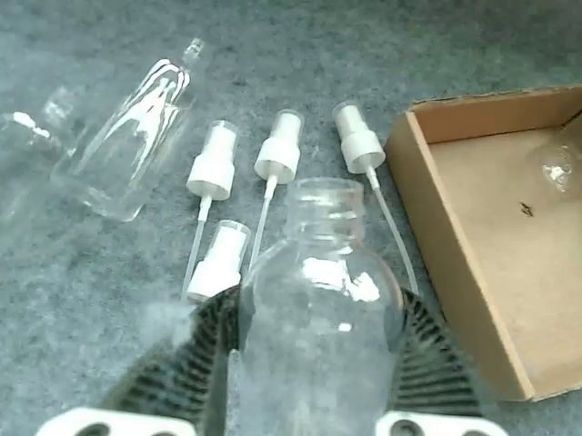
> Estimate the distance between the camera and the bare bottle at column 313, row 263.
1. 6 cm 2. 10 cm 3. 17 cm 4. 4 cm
2
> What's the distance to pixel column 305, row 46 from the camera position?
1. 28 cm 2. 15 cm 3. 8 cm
1
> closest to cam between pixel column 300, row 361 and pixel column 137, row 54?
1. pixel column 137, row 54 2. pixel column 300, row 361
2
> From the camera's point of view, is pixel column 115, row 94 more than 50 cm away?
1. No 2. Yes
1
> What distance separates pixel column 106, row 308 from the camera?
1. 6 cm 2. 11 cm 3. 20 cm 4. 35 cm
3
